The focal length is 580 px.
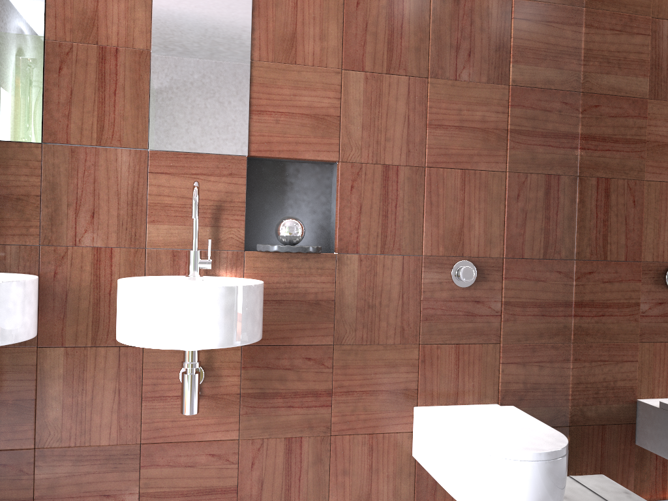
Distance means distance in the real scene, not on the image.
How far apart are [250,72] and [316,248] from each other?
63 centimetres

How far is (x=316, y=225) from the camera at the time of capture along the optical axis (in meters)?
2.11

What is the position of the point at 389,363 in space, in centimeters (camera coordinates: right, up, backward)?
(20, -40, -206)

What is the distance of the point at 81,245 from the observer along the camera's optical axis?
1826 mm

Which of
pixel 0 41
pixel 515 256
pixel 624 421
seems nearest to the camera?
pixel 0 41

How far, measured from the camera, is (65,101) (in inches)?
71.1

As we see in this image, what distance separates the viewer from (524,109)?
7.02 feet

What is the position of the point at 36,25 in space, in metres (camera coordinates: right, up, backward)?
(-0.91, 0.69, -1.78)

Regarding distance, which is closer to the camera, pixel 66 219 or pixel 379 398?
pixel 66 219

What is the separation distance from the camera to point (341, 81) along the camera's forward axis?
6.59 feet

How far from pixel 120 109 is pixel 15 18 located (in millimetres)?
399

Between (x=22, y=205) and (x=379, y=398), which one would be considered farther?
(x=379, y=398)

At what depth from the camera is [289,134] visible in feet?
6.44

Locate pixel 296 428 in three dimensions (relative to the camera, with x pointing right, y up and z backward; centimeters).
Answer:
(-13, -61, -199)

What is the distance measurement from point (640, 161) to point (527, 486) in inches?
42.8

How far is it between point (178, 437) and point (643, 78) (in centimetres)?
192

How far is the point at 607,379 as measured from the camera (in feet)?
6.59

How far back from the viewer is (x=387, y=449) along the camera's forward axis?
2.06m

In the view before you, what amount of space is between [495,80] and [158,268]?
4.49 ft

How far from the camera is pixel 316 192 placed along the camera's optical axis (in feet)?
6.90

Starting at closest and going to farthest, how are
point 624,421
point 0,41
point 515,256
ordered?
point 0,41 < point 624,421 < point 515,256

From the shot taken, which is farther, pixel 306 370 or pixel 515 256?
pixel 515 256

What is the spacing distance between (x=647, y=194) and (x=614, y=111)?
1.12 feet
